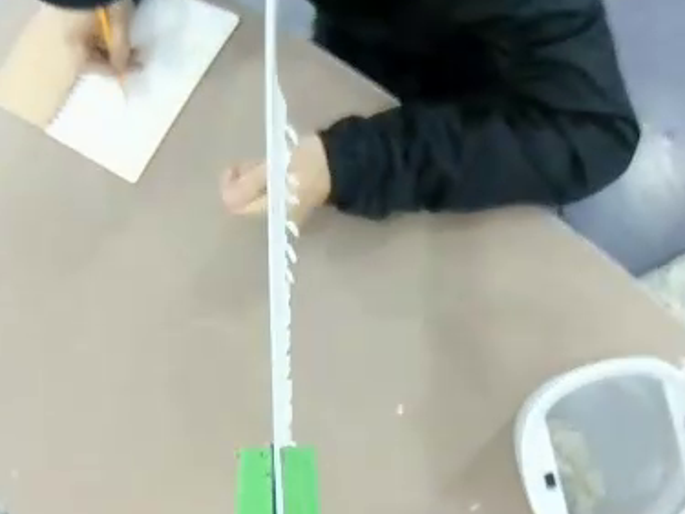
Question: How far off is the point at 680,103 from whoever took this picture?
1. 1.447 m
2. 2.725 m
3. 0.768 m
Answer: 1. 1.447 m

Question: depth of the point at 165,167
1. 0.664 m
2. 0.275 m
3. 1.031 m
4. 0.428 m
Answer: 1. 0.664 m

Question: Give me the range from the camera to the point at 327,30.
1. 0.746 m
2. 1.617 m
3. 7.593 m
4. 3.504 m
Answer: 1. 0.746 m

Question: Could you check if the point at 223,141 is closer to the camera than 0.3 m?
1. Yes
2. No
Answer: 2. No

